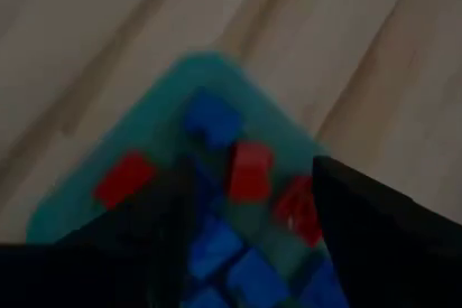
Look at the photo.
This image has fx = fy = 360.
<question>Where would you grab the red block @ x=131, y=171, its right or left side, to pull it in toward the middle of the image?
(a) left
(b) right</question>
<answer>(b) right</answer>
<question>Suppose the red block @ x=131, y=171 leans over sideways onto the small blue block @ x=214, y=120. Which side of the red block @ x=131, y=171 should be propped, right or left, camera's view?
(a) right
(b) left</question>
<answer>(a) right</answer>
